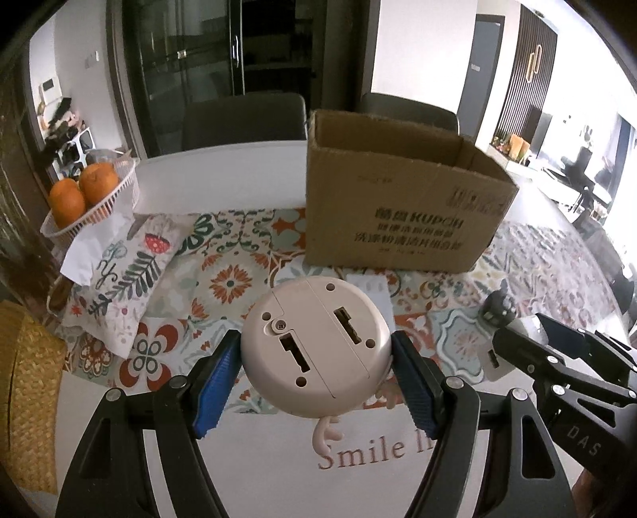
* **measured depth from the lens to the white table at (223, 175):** 45 centimetres
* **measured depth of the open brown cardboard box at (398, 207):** 22 centimetres
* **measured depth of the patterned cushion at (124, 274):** 22 centimetres
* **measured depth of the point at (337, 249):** 28 centimetres
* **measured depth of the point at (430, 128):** 28 centimetres
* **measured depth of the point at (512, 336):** 10 centimetres
